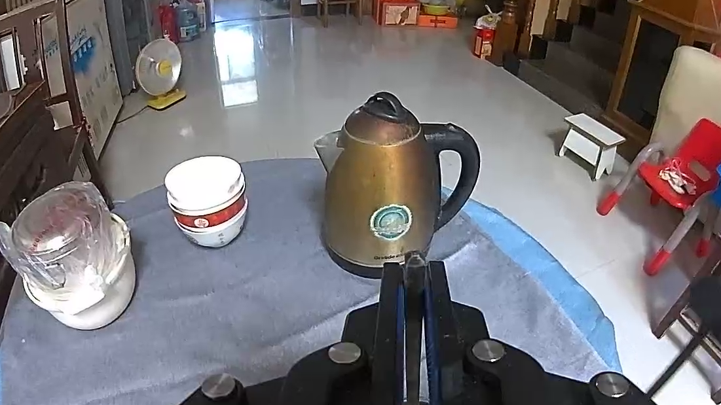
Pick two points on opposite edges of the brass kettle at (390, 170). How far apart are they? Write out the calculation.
Physical span ≈ 22.0 cm
Edges: (327, 249), (429, 124)
Span in pixels = √((429 - 327)² + (249 - 124)²) = 161 px
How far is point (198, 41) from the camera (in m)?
3.291
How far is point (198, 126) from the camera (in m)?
2.072
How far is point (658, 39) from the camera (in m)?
1.770
